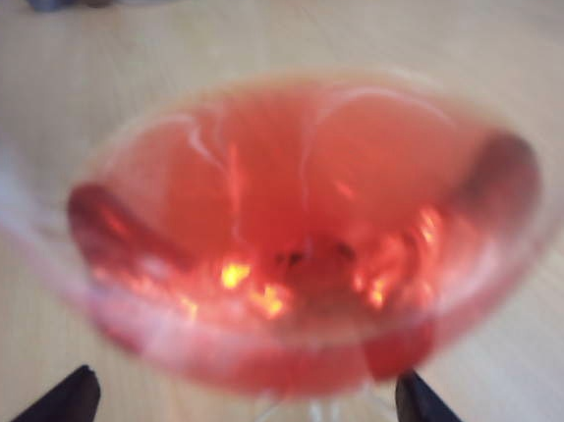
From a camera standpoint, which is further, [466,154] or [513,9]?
[513,9]

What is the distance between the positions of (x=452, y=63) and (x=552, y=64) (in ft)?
0.276

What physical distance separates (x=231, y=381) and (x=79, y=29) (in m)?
0.544

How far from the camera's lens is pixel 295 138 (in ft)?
1.097

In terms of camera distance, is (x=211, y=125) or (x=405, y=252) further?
(x=211, y=125)

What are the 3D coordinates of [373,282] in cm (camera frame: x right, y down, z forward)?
(4.5, 3.5, 21.8)

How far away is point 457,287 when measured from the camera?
0.212 meters

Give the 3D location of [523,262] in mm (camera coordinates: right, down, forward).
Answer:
(121, 26, 222)

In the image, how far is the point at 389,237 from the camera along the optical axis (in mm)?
241

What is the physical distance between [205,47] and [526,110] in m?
0.330

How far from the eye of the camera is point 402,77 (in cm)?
40.0

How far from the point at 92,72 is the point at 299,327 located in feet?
1.268

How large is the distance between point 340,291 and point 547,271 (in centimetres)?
10.2

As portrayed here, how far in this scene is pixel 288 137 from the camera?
33.6 centimetres

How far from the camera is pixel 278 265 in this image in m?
0.234

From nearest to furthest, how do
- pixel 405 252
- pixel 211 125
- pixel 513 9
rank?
pixel 405 252 → pixel 211 125 → pixel 513 9

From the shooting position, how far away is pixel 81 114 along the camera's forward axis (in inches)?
15.40

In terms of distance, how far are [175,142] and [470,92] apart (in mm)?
242

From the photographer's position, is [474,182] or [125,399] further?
[474,182]

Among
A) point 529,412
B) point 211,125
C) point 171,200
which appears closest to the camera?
point 529,412

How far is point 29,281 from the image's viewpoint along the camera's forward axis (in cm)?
24.3

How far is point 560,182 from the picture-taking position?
26.8 cm

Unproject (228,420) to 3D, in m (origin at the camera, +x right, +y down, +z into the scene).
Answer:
(-0.021, 0.082, 0.176)
